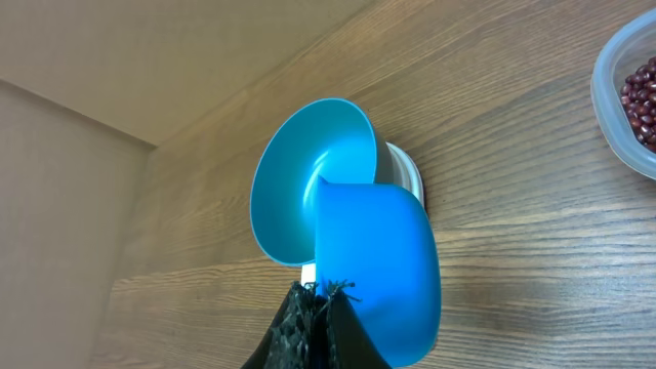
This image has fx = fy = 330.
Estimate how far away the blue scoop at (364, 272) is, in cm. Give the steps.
True size: about 4.0 cm
Edge pixels: (317, 272), (439, 272)
Apparent size = 439 - 317 = 122 px
Distance = focal length * true size / apparent size = 330 * 4.0 / 122 = 10.8 cm
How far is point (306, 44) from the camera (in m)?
0.597
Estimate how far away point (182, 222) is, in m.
0.698
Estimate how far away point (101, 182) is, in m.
0.880
